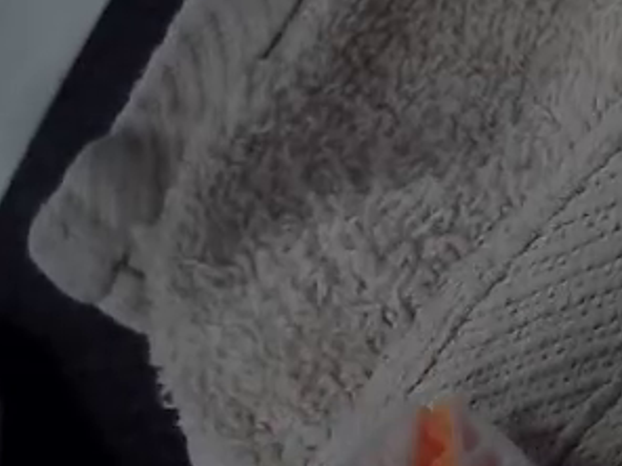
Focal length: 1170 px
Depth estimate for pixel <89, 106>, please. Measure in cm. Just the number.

37.8

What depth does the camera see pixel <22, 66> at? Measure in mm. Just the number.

520

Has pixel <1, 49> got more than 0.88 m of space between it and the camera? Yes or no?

no

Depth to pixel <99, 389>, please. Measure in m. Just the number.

0.313

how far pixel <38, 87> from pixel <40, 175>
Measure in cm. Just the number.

10.0

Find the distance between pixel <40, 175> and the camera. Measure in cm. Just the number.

39.9

